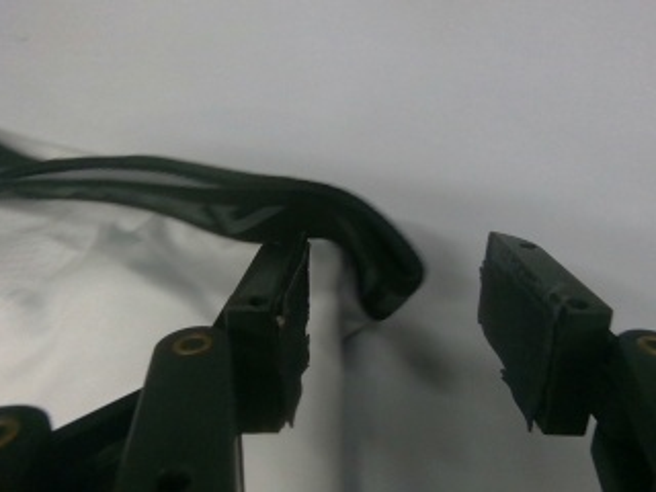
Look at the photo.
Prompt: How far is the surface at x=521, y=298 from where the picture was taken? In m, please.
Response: 0.08 m

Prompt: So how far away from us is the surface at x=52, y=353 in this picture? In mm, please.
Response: 115 mm

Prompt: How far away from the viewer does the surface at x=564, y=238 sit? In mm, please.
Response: 134 mm

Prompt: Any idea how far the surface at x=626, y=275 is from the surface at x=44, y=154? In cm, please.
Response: 19 cm

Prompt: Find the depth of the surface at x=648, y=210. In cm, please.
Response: 14 cm

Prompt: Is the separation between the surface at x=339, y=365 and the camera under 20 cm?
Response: yes

